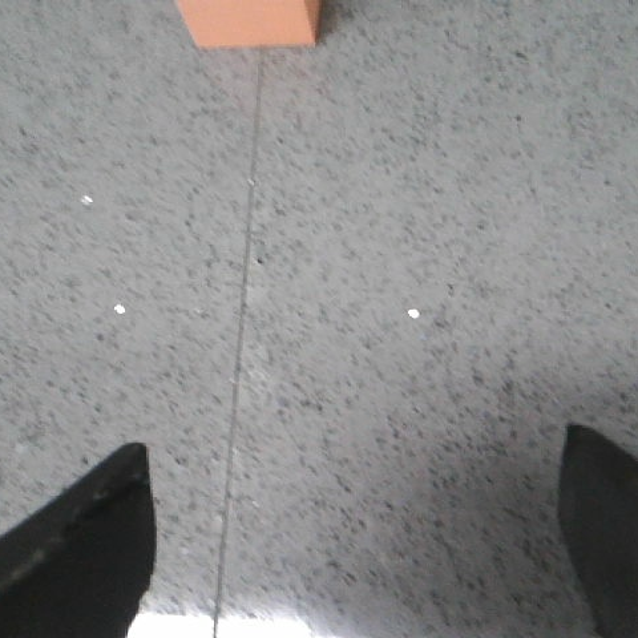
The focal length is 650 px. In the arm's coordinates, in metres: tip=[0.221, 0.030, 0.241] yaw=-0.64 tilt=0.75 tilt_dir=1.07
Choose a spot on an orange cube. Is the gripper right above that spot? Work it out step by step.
Orange cube: pixel (219, 23)
Where the gripper would land: (407, 526)
Error right in the image ≈ -0.077 m
Error up in the image ≈ 0.228 m
Image right, in the arm's axes = (cos(yaw), sin(yaw)) = (cos(-0.64), sin(-0.64)) = (0.802, -0.597)
Image up, in the arm's axes = (-sin(yaw), cos(yaw)) = (0.597, 0.802)
Move = error right · image right + error up · image up = -0.077 · (0.802, -0.597) + 0.228 · (0.597, 0.802) = (0.074, 0.229) m
Goal = tip + move = (0.221, 0.030) + (0.074, 0.229) = (0.295, 0.259) m
Distance to move = √(0.074² + 0.229²) = 0.241 m
Lined up (within 0.02 m)? 0.241 ≥ 0.02, so no
